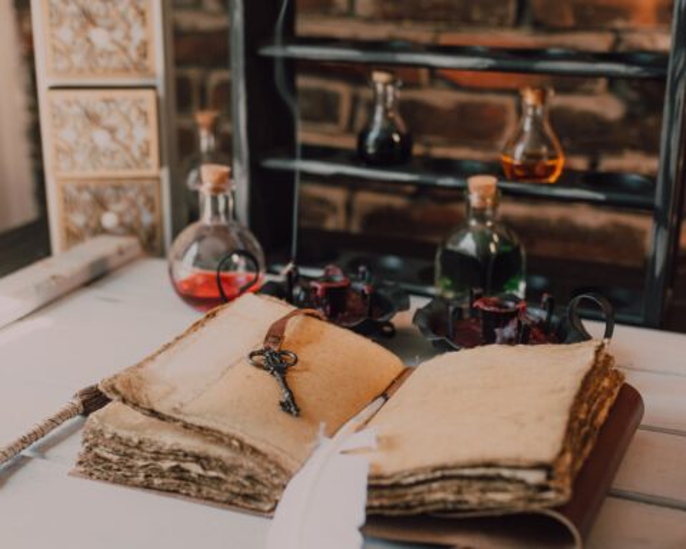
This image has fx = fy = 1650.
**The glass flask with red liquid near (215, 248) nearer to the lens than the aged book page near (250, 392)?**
No

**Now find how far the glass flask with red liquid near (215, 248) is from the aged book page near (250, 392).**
27.5cm

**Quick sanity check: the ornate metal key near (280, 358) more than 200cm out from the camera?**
No

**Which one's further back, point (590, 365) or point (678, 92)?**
Point (678, 92)

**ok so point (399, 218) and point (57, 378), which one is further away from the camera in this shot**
Point (399, 218)

